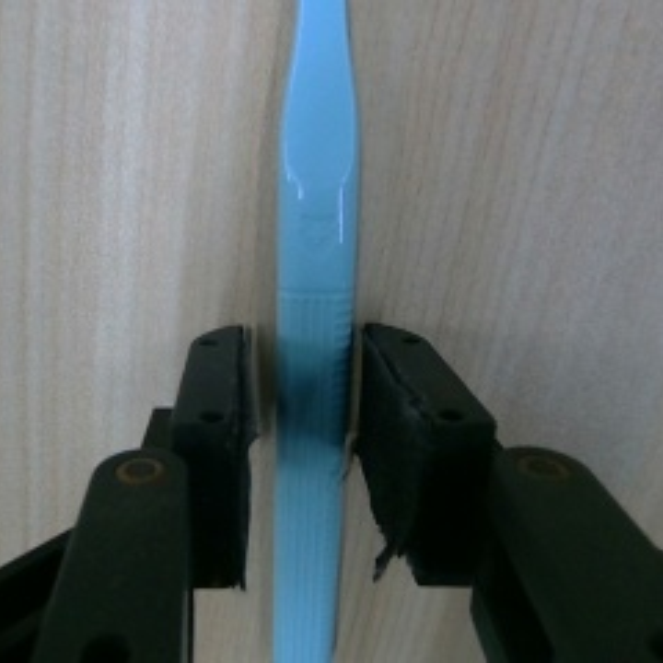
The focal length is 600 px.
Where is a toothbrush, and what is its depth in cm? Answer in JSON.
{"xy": [319, 117], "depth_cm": 9.2}
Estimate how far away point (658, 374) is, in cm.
10.7
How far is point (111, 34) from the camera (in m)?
0.093
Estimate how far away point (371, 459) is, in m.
0.088
